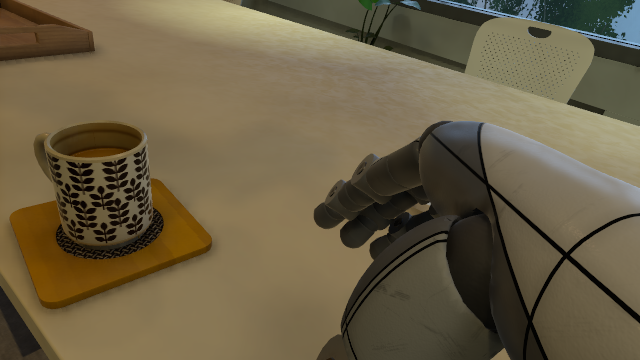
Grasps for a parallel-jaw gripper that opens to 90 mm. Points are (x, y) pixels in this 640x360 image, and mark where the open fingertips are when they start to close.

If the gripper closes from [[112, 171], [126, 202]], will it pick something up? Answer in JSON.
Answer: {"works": true}

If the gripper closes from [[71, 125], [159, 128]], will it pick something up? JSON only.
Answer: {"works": false, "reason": "misses"}

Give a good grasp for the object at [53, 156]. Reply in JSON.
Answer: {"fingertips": [[47, 183], [150, 157]]}

